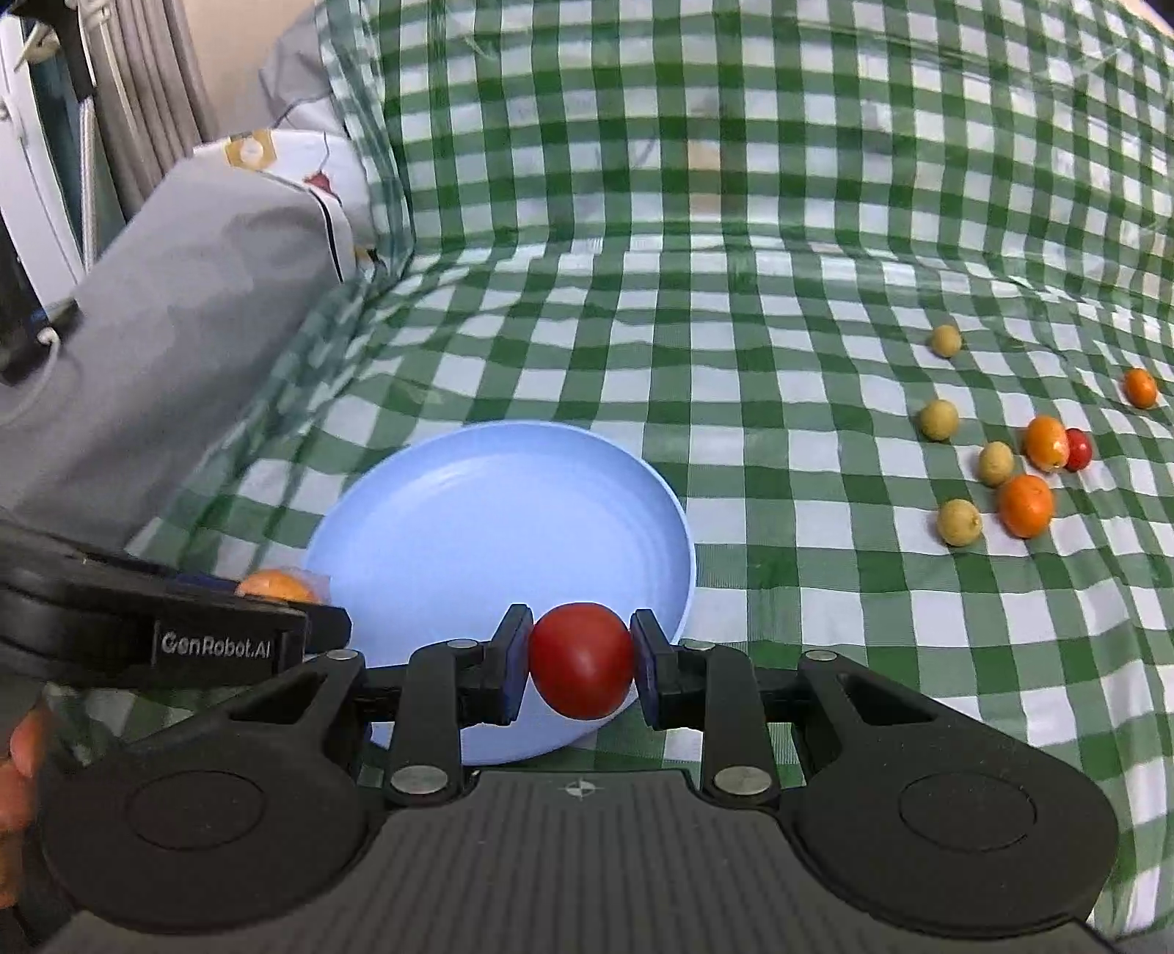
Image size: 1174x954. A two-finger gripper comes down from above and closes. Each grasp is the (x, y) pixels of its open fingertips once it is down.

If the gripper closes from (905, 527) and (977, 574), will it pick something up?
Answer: No

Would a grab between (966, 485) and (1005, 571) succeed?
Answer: No

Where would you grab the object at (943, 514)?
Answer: [[923, 503], [989, 551]]

